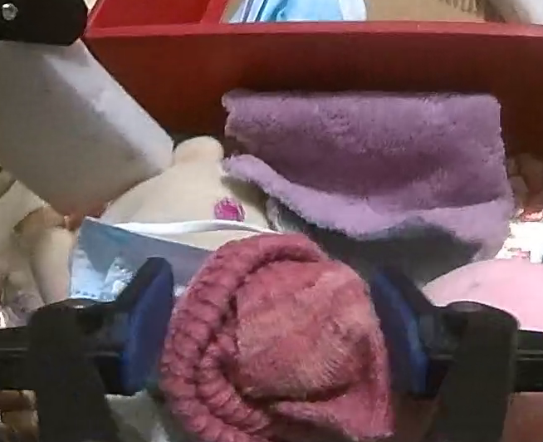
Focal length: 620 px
Less than 0.2m from the camera: is that where the rolled pink knit cloth near x=276, y=345 is? Reply YES or NO.
YES

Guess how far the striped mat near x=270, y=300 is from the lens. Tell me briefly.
I don't see a striped mat.

Quick check: how far is the red box near x=437, y=58 from the spot at pixel x=383, y=153? Tell me briefly.
Somewhere around 0.038m.

How far from the spot at pixel x=46, y=77 is the spot at pixel x=267, y=126? Tell me briefly.
Estimated: 0.085m.

Locate the purple towel with one point.
x=371, y=170

